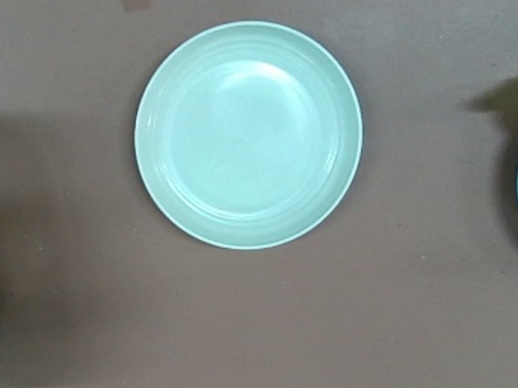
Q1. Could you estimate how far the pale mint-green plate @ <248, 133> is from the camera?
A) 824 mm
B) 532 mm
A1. B) 532 mm

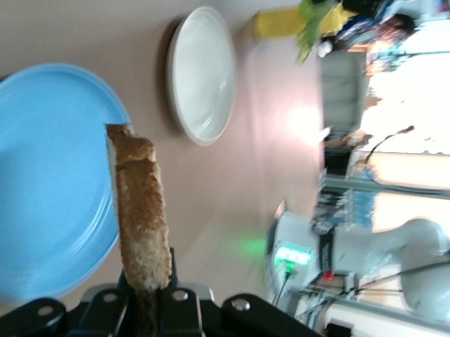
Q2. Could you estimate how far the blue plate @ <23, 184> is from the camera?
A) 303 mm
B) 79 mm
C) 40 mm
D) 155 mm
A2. A) 303 mm

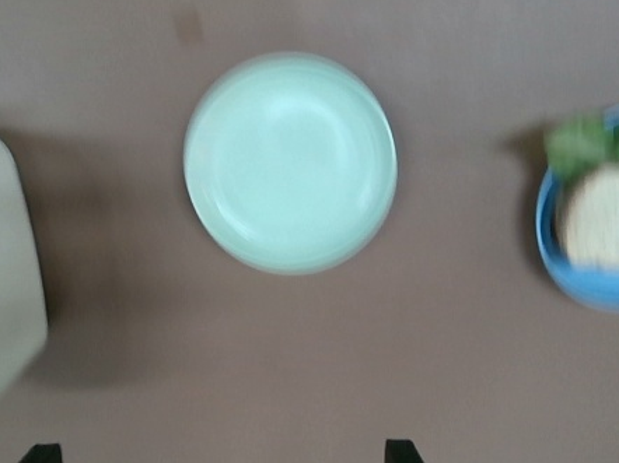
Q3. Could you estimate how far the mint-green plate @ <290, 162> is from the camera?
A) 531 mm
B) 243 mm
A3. A) 531 mm

